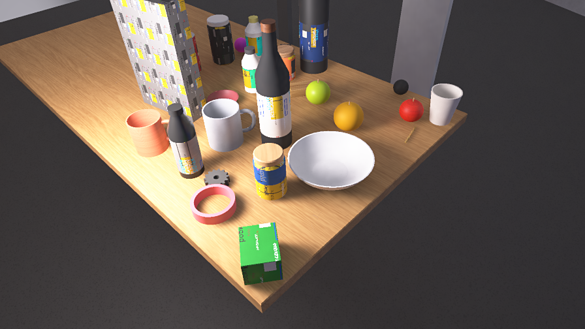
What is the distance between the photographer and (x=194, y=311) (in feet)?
5.247

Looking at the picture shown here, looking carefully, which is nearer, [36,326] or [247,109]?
[247,109]

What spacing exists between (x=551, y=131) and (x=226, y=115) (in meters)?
2.273

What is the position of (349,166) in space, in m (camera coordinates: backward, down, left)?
(-0.885, 0.004, -0.130)

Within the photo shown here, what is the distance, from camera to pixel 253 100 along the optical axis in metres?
1.112

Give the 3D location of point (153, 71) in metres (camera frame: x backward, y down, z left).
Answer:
(-1.005, -0.240, 0.358)

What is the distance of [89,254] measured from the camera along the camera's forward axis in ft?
5.991

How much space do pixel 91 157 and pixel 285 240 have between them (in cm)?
203.0

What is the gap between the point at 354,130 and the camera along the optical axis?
3.251 feet

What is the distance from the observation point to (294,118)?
104.0 centimetres

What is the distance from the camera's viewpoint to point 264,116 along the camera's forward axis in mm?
883

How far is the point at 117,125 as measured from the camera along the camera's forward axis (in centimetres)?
104.3

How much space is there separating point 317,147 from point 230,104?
239 mm

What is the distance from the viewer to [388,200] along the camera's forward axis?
2.023 meters

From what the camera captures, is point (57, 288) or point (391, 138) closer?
point (391, 138)

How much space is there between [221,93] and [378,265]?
3.510 feet

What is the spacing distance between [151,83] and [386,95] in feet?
2.131

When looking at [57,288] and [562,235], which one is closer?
[57,288]

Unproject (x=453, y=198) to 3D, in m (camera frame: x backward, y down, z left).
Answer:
(-2.018, 0.174, -0.834)

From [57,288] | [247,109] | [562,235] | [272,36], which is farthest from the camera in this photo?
[562,235]

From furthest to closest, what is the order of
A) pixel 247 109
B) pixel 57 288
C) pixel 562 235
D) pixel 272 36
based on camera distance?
pixel 562 235 → pixel 57 288 → pixel 247 109 → pixel 272 36

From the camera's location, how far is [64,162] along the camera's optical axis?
7.669ft

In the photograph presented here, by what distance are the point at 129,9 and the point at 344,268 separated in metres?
1.311
